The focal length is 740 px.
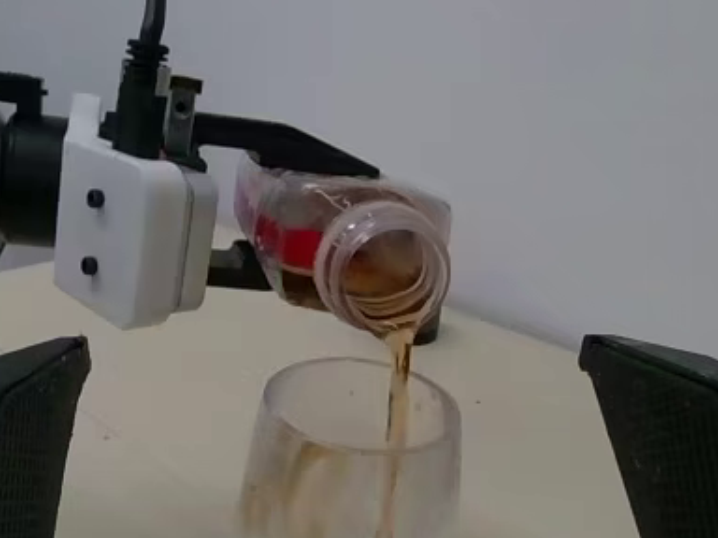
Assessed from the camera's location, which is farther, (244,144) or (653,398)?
(244,144)

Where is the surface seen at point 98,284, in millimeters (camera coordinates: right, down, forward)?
(-71, 4, 195)

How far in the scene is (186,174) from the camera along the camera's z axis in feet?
0.639

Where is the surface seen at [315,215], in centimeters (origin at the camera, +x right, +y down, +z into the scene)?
(-1.3, -1.6, 21.8)

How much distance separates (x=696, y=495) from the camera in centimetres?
8.1

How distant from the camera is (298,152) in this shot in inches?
9.89

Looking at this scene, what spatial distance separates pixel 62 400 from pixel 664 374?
70mm

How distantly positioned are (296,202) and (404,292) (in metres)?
0.042

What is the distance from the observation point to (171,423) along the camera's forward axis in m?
0.475

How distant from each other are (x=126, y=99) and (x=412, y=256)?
9.1cm

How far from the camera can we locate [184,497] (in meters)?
0.400

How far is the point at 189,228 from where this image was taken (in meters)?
0.196

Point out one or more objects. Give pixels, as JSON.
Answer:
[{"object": "drink", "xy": [399, 376]}]

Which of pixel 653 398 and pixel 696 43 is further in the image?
pixel 696 43

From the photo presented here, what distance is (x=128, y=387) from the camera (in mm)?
513

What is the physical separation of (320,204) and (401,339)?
0.048 metres

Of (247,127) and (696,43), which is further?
(696,43)

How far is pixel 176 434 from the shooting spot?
46.4 centimetres
